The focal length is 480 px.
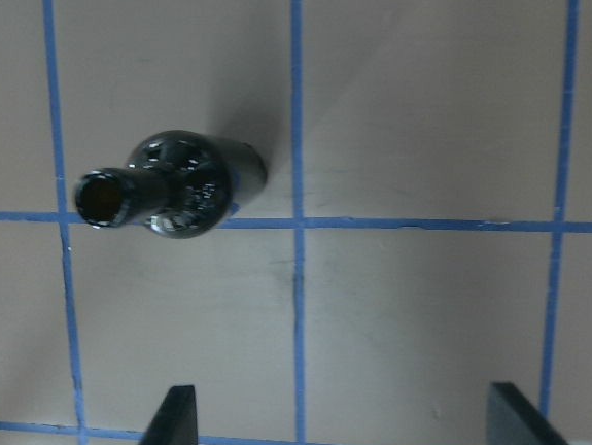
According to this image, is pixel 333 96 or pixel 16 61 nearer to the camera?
pixel 333 96

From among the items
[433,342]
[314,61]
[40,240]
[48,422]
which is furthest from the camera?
[48,422]

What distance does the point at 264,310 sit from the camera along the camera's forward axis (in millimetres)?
485

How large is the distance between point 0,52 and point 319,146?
332 mm

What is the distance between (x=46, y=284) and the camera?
1.671 feet

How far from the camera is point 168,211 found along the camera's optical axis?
0.904 feet

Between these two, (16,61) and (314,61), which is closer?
(314,61)

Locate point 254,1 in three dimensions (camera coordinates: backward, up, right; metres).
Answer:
(-0.439, 0.204, -0.038)

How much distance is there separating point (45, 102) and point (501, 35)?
1.441 feet

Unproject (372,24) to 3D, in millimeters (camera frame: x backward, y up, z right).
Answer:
(-431, 180, 69)

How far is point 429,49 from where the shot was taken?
429mm

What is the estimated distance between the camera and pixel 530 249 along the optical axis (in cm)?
44.6

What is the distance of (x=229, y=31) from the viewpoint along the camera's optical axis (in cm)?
44.6

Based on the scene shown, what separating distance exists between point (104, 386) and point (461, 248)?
0.40m

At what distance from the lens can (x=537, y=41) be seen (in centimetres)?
41.7

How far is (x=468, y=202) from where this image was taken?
446mm

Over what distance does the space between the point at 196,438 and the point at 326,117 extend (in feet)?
1.14

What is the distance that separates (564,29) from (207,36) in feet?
1.05

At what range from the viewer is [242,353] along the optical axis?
19.49 inches

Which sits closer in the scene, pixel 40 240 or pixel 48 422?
pixel 40 240

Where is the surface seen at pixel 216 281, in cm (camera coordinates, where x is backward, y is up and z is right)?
(-48.6, -6.0, -8.1)

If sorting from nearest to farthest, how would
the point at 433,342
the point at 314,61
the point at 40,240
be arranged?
the point at 314,61
the point at 433,342
the point at 40,240

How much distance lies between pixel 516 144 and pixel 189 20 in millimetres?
324
